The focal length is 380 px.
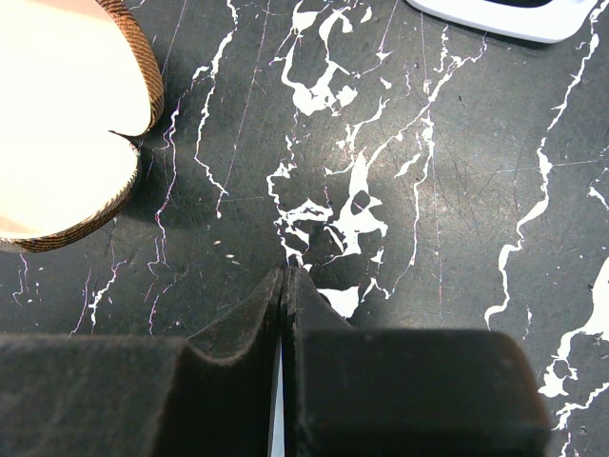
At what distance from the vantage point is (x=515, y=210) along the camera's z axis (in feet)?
0.458

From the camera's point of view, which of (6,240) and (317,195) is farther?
(317,195)

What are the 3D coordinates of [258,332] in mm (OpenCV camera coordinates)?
(-10, 22, 82)

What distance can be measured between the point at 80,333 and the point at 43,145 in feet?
0.280

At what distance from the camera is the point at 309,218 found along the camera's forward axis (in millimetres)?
151

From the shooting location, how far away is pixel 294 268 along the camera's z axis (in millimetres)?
151

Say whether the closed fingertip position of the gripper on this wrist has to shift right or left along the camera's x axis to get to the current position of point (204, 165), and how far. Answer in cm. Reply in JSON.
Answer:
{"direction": "left", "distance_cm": 3.4}

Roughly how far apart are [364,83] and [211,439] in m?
0.131

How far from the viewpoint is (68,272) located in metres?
0.168

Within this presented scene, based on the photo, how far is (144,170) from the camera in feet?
0.522

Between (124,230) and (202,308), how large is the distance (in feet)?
0.159

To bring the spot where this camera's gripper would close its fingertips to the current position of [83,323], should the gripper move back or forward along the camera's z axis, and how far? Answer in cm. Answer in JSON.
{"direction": "forward", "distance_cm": 2.0}

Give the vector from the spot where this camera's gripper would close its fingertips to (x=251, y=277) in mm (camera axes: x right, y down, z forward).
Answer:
(-14, 2, 7)

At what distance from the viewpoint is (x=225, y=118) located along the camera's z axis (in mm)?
152

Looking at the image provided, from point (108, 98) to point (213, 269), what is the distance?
3.06 inches

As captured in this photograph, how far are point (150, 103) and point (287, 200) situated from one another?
2.39 inches

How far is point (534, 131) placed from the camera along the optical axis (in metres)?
0.136

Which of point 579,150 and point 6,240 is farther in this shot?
point 579,150

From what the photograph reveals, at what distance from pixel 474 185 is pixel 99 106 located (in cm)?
14.8

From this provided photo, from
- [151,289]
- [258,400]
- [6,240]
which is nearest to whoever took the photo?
[258,400]

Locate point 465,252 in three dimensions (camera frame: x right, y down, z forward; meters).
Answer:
(0.062, 0.008, 0.143)

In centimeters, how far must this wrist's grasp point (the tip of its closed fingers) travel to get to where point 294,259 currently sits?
0.8

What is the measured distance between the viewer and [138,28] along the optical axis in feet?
0.372

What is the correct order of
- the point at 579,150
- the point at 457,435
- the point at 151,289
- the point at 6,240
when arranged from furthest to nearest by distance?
the point at 151,289 > the point at 579,150 > the point at 6,240 > the point at 457,435

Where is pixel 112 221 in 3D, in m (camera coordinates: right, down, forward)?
(-0.084, -0.005, 0.163)

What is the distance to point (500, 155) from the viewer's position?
13.9cm
